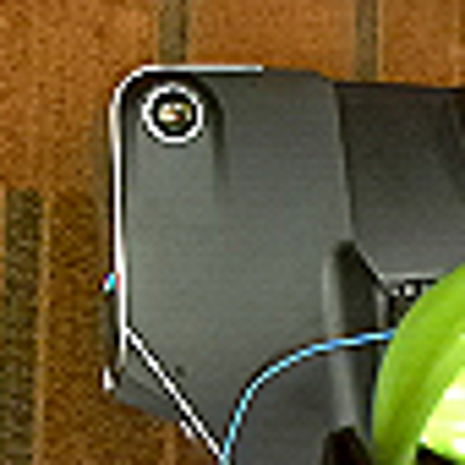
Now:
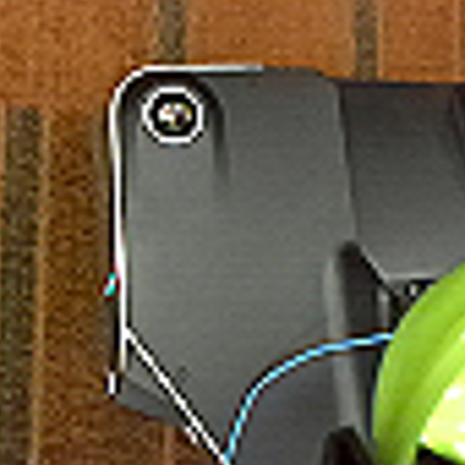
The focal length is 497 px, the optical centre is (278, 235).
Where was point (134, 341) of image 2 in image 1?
moved
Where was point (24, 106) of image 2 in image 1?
[24, 188]
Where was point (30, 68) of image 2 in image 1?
[29, 150]
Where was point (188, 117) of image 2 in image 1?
moved
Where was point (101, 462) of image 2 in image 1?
out of view
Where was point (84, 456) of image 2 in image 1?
out of view
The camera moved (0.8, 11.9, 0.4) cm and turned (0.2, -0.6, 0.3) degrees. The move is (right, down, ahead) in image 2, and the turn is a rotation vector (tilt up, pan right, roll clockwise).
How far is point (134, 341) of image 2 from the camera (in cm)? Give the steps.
Match in image 1: it moved, so can't triangulate
Depth ≈ 42.0 cm
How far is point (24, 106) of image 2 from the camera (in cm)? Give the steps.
Match in image 1: (24, 188)
Lens distortion: small
With the camera's turn undone = (24, 188) rotated by (-0.2, 0.6, -0.3) degrees = (30, 191)
Shift in y = 191 − 106 = 85 px
Pixels from centre = 191 − 235 = -44 px
Depth = (focal length × move down − pixels from centre × move ahead) ÷ shift = (497 × 11.9 − (-44) × 0.4) ÷ 85 = (5914.3 − (-17.6)) ÷ 85 = 5931.9 ÷ 85 = 69.8 cm
